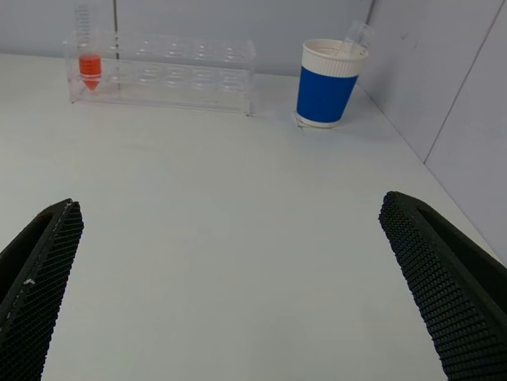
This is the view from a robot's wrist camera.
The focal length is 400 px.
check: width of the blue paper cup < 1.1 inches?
no
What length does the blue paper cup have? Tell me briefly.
Estimated 4.3 inches.
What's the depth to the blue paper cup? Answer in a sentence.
It's roughly 17.9 inches from the lens.
